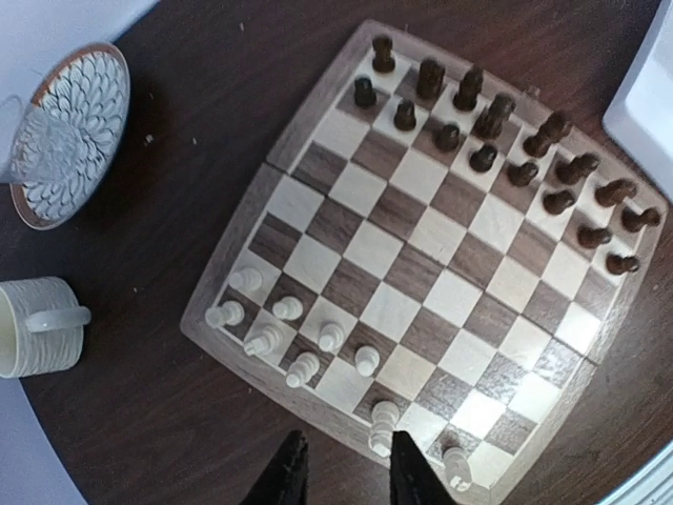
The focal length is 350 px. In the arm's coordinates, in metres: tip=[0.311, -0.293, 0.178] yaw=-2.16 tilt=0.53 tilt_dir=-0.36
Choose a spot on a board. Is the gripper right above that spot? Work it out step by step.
Board: at (443, 267)
Going straight down, the gripper lands at: (376, 363)
Gap right in the picture: about 0.043 m
Gap up in the picture: about 0.061 m
Picture right, in the arm's axes = (cos(yaw), sin(yaw)) = (cos(-2.16), sin(-2.16)) = (-0.556, -0.831)
Picture up, in the arm's axes = (-sin(yaw), cos(yaw)) = (0.831, -0.556)
Move = gap right * picture right + gap up * picture up = 0.043 * (-0.556, -0.831) + 0.061 * (0.831, -0.556) = (0.027, -0.070) m
Target = tip + move = (0.311, -0.293) + (0.027, -0.070) = (0.338, -0.363) m
Length of the move = sqrt(0.027^2 + (-0.070)^2) = 0.075 m
Lined up (within 0.02 m)? 0.075 >= 0.02, so no
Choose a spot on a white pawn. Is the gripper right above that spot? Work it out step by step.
White pawn: at (305, 367)
Going straight down, the gripper lands at: (376, 363)
Gap right in the picture: about -0.044 m
Gap up in the picture: about -0.001 m
Picture right, in the arm's axes = (cos(yaw), sin(yaw)) = (cos(-2.16), sin(-2.16)) = (-0.556, -0.831)
Picture up, in the arm's axes = (-sin(yaw), cos(yaw)) = (0.831, -0.556)
Move = gap right * picture right + gap up * picture up = -0.044 * (-0.556, -0.831) + (-0.001) * (0.831, -0.556) = (0.024, 0.037) m
Target = tip + move = (0.311, -0.293) + (0.024, 0.037) = (0.335, -0.256) m
Length of the move = sqrt(0.024^2 + 0.037^2) = 0.044 m
Lined up (within 0.02 m)? 0.044 >= 0.02, so no
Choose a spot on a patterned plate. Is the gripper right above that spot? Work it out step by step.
Patterned plate: at (85, 92)
Going straight down, the gripper lands at: (376, 363)
Gap right in the picture: about -0.318 m
Gap up in the picture: about 0.260 m
Picture right, in the arm's axes = (cos(yaw), sin(yaw)) = (cos(-2.16), sin(-2.16)) = (-0.556, -0.831)
Picture up, in the arm's axes = (-sin(yaw), cos(yaw)) = (0.831, -0.556)
Move = gap right * picture right + gap up * picture up = -0.318 * (-0.556, -0.831) + 0.260 * (0.831, -0.556) = (0.393, 0.120) m
Target = tip + move = (0.311, -0.293) + (0.393, 0.120) = (0.704, -0.173) m
Length of the move = sqrt(0.393^2 + 0.120^2) = 0.411 m
Lined up (within 0.02 m)? 0.411 >= 0.02, so no
